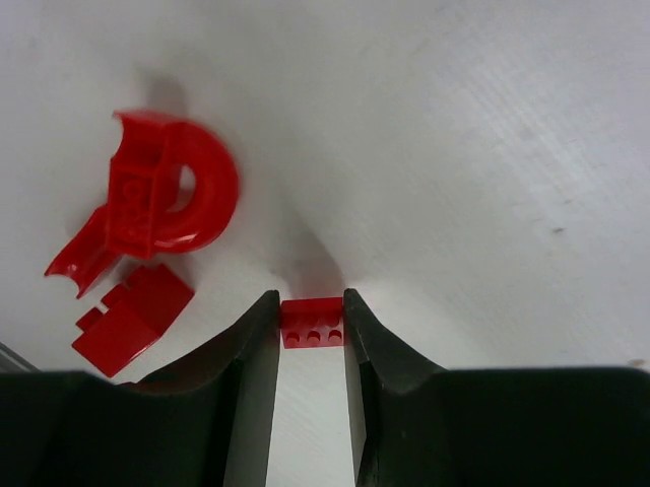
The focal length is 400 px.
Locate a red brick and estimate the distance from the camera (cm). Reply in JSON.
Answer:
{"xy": [312, 323], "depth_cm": 13.8}

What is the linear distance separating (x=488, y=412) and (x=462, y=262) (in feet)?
0.410

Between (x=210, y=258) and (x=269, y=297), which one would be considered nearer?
(x=269, y=297)

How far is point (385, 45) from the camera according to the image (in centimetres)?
12.4

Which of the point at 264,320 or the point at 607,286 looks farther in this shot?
the point at 607,286

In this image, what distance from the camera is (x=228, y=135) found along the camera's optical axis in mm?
139

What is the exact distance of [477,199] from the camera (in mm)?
141

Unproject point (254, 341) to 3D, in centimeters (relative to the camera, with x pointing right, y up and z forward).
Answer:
(-1.7, -2.2, 9.5)

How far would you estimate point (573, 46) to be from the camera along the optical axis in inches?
4.74

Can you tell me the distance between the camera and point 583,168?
13.4 centimetres

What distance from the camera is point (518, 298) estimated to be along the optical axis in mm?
155

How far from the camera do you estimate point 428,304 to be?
6.26 inches

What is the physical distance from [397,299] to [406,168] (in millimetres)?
52

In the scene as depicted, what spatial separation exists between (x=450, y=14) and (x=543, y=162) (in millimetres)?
57

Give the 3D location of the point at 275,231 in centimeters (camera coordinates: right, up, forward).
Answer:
(-1.9, 0.6, 15.2)

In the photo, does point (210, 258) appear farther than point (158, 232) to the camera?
Yes

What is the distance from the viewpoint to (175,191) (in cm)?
14.3

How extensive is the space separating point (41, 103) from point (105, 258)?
5.8cm
